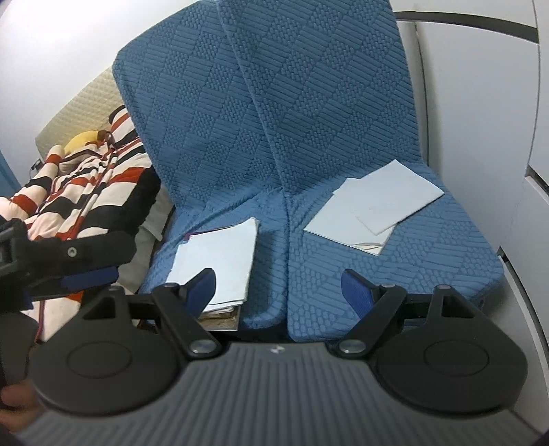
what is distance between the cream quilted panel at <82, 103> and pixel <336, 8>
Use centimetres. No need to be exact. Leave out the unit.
187
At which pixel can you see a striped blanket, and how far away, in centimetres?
<86, 185>, 77 cm
